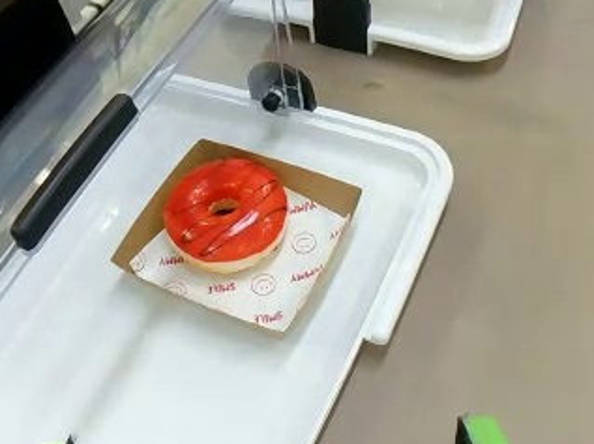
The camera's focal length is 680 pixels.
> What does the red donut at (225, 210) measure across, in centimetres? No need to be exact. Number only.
9
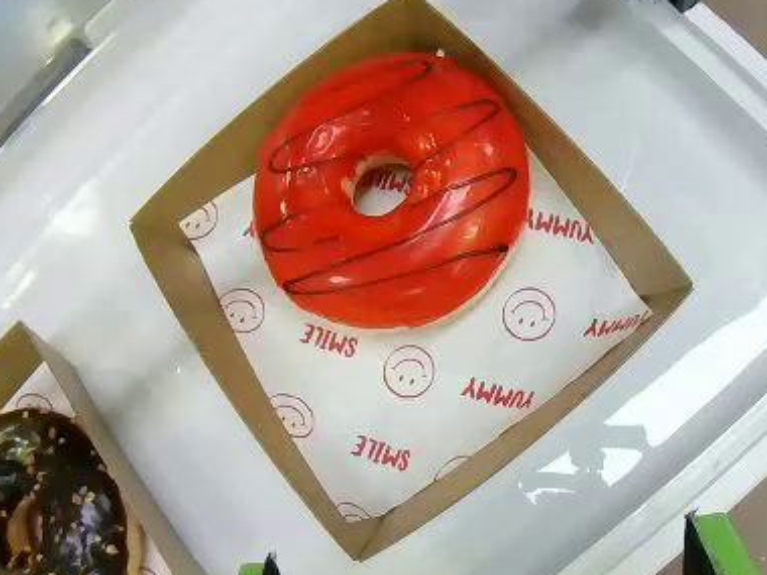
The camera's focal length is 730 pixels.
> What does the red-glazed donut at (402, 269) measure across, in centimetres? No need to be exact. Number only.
9
